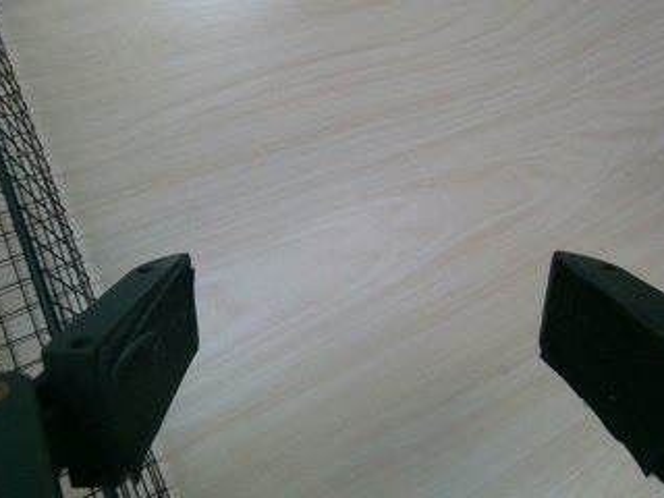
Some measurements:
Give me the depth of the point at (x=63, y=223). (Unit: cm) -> 23.0 centimetres
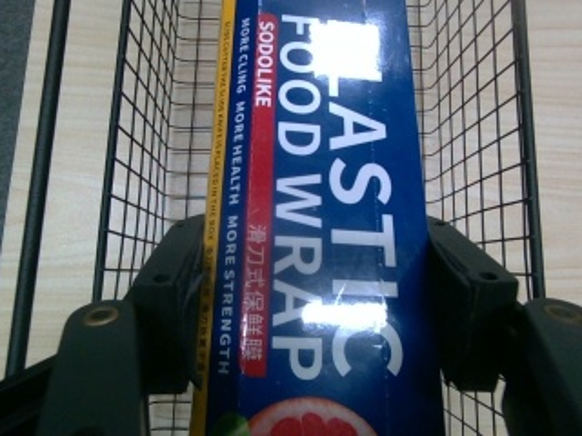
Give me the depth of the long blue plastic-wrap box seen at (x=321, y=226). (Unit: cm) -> 8.4 centimetres
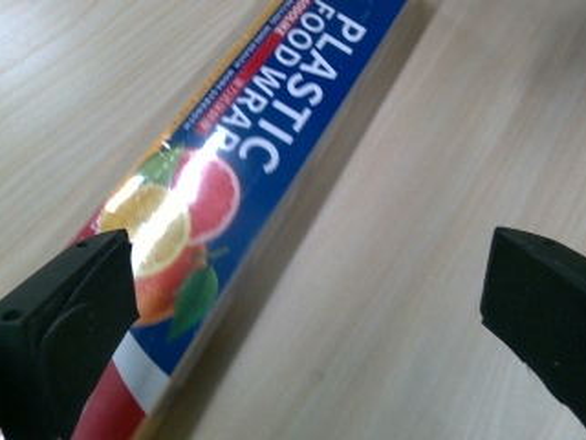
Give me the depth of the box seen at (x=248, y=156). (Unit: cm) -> 15.1 centimetres
